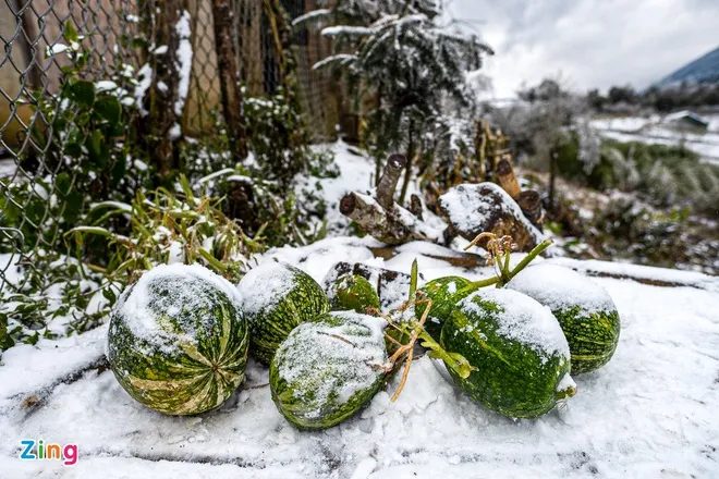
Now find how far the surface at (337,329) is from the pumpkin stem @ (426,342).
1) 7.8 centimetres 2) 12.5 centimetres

2

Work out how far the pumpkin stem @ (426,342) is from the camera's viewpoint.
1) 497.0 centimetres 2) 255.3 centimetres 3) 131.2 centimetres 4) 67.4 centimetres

4

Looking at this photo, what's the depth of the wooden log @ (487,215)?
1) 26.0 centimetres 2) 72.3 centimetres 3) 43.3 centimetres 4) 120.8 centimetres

4

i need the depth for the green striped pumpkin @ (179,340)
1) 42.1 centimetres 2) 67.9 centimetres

2

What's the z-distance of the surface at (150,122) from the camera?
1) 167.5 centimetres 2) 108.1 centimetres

1

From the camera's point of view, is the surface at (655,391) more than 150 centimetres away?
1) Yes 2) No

2

